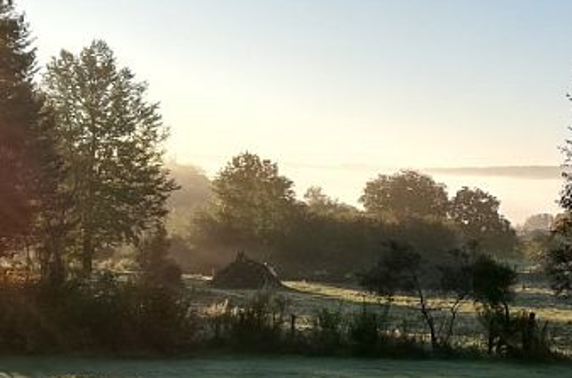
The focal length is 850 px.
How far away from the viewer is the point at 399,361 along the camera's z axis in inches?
713

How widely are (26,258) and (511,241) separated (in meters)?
47.8

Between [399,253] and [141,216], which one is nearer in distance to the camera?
[399,253]

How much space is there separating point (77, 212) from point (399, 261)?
3238cm

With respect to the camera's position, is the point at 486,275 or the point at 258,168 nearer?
the point at 486,275

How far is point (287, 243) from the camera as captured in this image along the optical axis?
65402mm

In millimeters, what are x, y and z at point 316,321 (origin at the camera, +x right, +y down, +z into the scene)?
(749, 3157, 20335)

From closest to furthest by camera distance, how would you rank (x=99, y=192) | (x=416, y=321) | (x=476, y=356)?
1. (x=476, y=356)
2. (x=416, y=321)
3. (x=99, y=192)

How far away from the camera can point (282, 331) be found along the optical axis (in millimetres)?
20051

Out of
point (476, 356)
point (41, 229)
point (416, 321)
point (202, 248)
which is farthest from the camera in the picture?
point (202, 248)

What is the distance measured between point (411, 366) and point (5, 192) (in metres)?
18.8

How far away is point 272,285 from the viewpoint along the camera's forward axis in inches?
2024

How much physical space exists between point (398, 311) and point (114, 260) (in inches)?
1215

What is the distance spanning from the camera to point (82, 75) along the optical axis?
5204 cm

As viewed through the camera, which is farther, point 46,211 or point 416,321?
point 46,211

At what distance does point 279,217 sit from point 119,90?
18.1 m

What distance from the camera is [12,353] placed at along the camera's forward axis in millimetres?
18385

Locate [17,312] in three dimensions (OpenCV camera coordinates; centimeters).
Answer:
(-552, 260, 1889)

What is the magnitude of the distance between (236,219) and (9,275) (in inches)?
1909

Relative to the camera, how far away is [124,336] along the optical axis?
62.9 ft

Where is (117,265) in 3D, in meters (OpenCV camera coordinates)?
(-9.05, 4.21, 48.74)

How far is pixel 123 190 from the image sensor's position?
172 ft

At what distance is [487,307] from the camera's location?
19.3m
